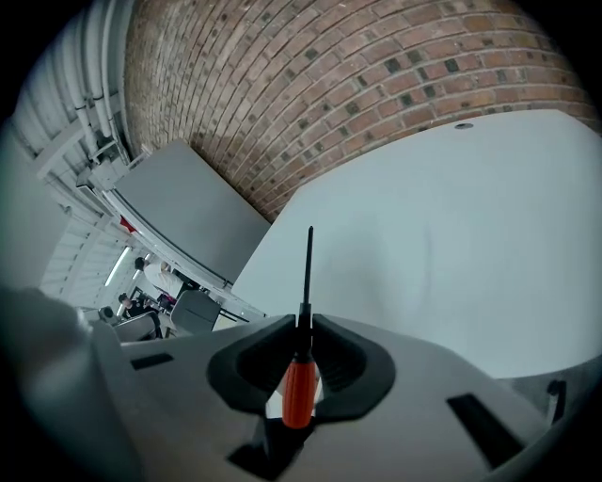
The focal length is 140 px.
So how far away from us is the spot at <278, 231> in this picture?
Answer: The spot at <278, 231> sits about 0.517 meters away.
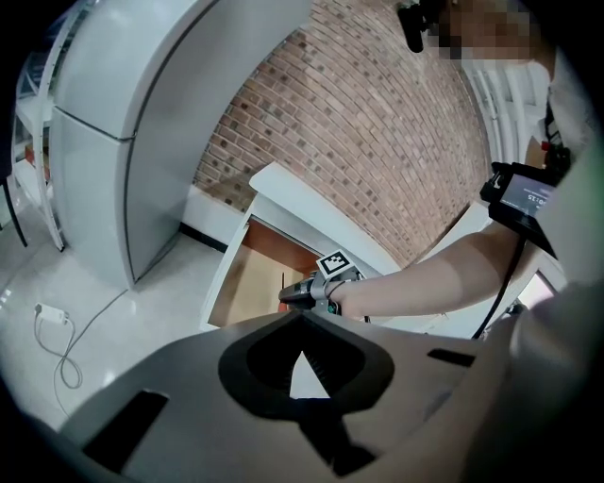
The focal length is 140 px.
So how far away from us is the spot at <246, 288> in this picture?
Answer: The spot at <246, 288> sits about 0.392 meters away.
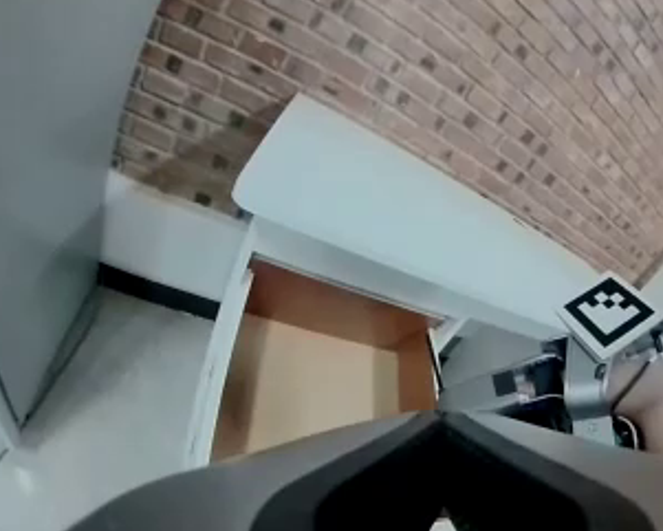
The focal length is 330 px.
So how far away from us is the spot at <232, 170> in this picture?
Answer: The spot at <232, 170> sits about 0.892 meters away.
